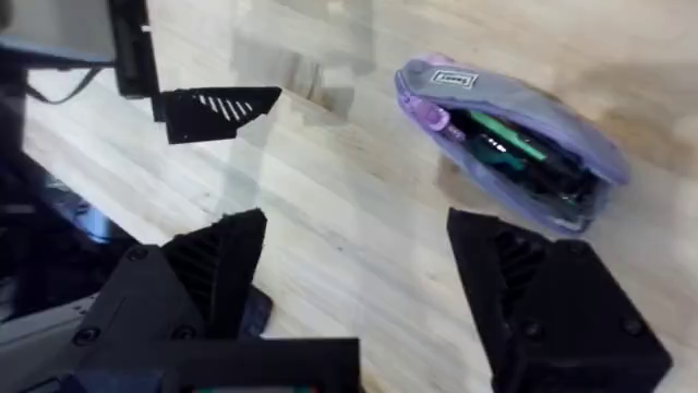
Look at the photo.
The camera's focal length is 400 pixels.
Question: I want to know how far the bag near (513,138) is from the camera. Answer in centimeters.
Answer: ~36.4 cm

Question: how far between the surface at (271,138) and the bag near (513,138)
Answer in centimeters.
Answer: ~30.8 cm

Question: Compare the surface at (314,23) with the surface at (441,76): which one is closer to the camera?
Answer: The surface at (441,76)

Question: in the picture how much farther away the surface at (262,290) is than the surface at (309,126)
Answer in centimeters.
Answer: ~8.6 cm

